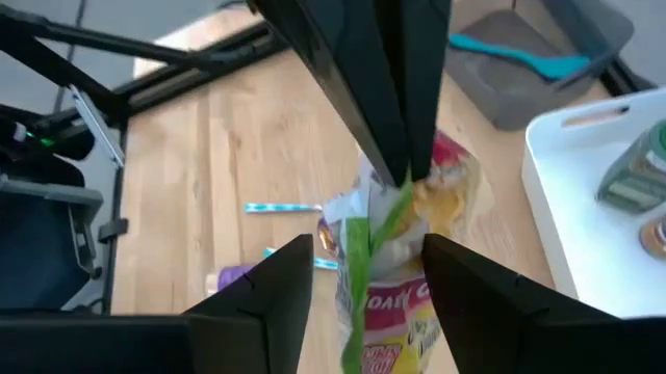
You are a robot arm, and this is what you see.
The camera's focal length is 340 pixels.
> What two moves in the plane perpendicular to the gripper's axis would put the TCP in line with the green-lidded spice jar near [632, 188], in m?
right 0.252 meters, then down 0.047 meters
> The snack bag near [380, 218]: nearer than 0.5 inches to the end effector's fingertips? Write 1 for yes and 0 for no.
0
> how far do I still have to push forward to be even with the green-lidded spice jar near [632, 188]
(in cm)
18.1 centimeters
